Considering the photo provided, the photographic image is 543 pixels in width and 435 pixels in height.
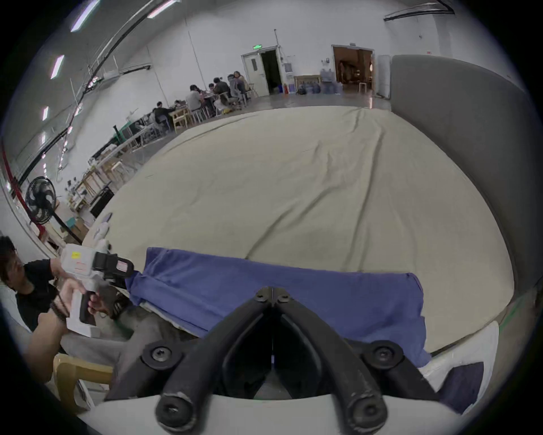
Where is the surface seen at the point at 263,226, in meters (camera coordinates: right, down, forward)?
(-0.016, 0.018, 0.344)

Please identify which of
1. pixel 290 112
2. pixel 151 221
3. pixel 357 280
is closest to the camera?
pixel 357 280

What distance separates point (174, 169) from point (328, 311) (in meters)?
0.822

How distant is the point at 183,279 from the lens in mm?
278

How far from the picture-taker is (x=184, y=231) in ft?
1.252

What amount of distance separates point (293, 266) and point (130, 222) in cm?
63.1

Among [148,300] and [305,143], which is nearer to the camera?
[148,300]

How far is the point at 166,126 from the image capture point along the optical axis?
14.268ft

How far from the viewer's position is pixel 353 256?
0.258 meters

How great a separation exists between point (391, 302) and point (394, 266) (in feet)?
0.228

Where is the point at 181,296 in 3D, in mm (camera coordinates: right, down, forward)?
(-172, 151, 251)

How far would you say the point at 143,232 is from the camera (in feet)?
1.373

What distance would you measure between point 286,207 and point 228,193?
0.608ft

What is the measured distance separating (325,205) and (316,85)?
6.315 m

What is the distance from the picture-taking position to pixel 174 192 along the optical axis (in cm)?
52.4

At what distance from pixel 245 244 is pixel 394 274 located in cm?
28.8

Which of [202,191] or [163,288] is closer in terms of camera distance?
[163,288]

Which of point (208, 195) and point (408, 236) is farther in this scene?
point (208, 195)

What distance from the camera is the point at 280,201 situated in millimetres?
383

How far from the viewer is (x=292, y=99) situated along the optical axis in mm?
4150

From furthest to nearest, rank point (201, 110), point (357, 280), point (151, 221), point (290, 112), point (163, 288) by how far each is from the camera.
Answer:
1. point (201, 110)
2. point (290, 112)
3. point (151, 221)
4. point (163, 288)
5. point (357, 280)

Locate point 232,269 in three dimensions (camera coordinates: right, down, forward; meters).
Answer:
(-0.071, 0.094, 0.280)

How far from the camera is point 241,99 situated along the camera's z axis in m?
3.857
